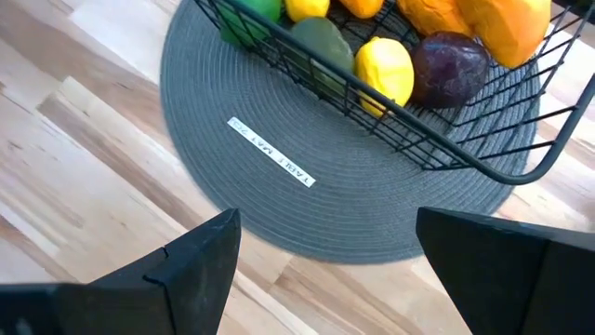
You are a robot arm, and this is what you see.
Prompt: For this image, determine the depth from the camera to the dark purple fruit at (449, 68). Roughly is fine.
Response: approx. 24 centimeters

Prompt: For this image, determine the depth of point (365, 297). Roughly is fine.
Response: approx. 26 centimeters

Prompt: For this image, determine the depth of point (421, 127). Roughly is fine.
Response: approx. 16 centimeters

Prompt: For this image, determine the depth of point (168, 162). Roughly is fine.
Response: approx. 28 centimeters

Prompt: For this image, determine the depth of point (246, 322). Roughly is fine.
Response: approx. 25 centimeters

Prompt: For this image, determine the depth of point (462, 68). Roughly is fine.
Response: approx. 24 centimeters

